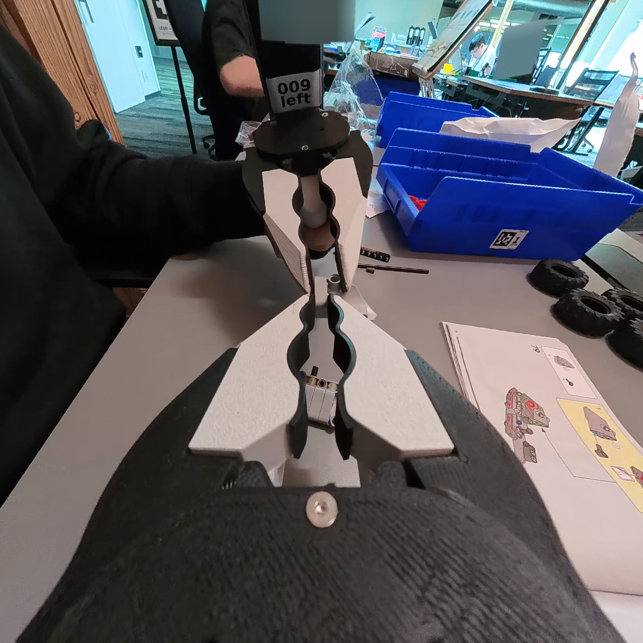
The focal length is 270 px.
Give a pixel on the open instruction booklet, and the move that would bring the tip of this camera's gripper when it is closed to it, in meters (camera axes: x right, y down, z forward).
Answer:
[543, 400], offset (0.187, 0.081, 0.075)

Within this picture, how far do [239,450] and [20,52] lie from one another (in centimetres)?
39.0

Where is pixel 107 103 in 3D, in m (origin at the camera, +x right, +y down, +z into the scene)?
(-0.492, -0.501, 0.621)

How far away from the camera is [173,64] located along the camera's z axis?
4360 millimetres

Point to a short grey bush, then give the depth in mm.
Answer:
[335, 280], 163 mm

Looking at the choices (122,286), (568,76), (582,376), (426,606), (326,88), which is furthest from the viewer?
(568,76)

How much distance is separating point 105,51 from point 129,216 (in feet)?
14.594

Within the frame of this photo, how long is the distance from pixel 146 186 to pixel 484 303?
0.391 m

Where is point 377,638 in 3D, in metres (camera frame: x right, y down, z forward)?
(0.008, 0.043, 0.037)

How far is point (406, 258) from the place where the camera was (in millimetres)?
363

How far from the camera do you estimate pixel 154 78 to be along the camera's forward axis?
12.632ft

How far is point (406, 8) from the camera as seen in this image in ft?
13.565

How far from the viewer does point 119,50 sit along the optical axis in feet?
10.291

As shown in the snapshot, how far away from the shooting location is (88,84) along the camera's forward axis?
56.6cm

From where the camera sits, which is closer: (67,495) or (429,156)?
(67,495)

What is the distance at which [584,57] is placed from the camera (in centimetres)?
425.1

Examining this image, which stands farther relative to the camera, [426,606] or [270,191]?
[270,191]

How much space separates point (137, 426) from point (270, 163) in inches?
8.05

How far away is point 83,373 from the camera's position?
0.204 meters
